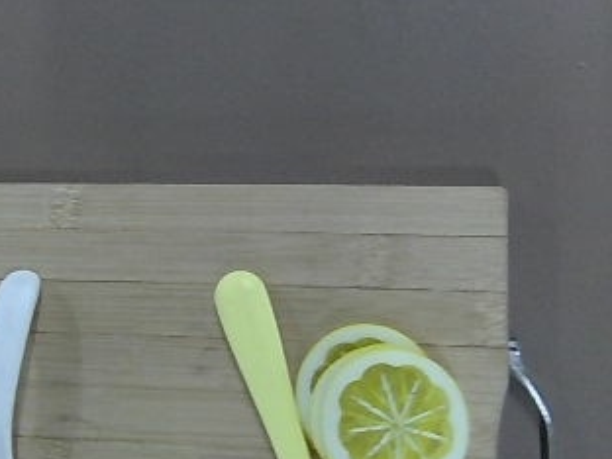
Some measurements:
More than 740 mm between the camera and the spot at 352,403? no
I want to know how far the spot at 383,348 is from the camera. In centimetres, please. 36.0 cm
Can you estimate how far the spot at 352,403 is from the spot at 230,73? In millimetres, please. 151 mm
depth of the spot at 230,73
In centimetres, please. 39.7 cm
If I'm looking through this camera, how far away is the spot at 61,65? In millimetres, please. 402 mm
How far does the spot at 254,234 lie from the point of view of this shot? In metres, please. 0.378 m
